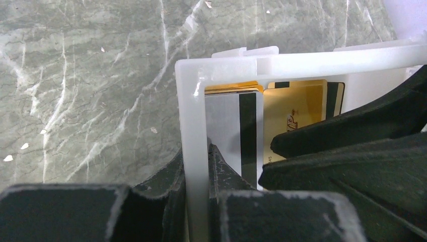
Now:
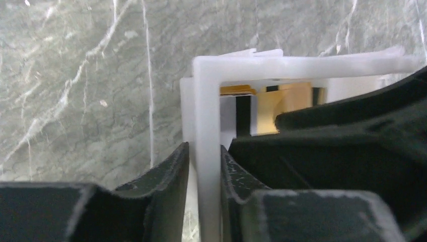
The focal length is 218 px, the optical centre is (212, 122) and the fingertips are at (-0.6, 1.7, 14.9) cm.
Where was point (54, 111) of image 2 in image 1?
[112, 136]
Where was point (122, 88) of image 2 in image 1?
[169, 118]
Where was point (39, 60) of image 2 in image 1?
[105, 92]
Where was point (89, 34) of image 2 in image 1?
[146, 73]
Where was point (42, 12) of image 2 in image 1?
[112, 56]
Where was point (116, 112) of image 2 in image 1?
[163, 138]
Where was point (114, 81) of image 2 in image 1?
[163, 111]
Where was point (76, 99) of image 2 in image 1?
[131, 126]
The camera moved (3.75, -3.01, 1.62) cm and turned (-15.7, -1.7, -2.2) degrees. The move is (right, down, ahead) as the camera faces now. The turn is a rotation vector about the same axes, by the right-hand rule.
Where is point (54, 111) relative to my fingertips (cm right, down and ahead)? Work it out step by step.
Match in image 1: (112, 136)
Lens distortion: small
Without the rotation = (112, 136) rotated by (15.7, 1.7, 2.2) degrees = (118, 72)
Parallax in x = 118 - 54 = 64 px
Pixels from centre = 118 - 212 = -94 px
Depth = (focal length × move right - pixels from centre × move ahead) / parallax = (218 × 3.75 - (-94) × 1.62) / 64 = (817.5 - (-152.28)) / 64 = 969.78 / 64 = 15.2 cm
Right of the camera ≈ -11.2 cm
Down from the camera ≈ -0.8 cm
From the fingertips = (right, down, depth) - fingertips = (-11.2, -0.8, 15.2) - (-0.6, 1.7, 14.9) = (-10.6, -2.5, 0.3) cm
Would closing now pinch that exact spot? no
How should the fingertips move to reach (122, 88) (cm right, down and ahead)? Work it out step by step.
Match in image 1: (169, 118)
Lens distortion: small
Without the rotation = (169, 118) rotated by (15.7, 1.7, 2.2) degrees = (175, 55)
Parallax in x = 175 - 122 = 53 px
Pixels from centre = 175 - 212 = -37 px
Depth = (focal length × move right - pixels from centre × move ahead) / parallax = (218 × 3.75 - (-37) × 1.62) / 53 = (817.5 - (-59.94)) / 53 = 877.44 / 53 = 16.6 cm
Right of the camera = (x - centre x) × depth / focal length = (122 - 212) × 16.6 / 218 = -6.9 cm
Down from the camera = (y - centre y) × depth / focal length = (88 - 122) × 16.6 / 218 = -2.6 cm
From the fingertips = (right, down, depth) - fingertips = (-6.9, -2.6, 16.6) - (-0.6, 1.7, 14.9) = (-6.3, -4.3, 1.7) cm
Would closing now pinch that exact spot? no
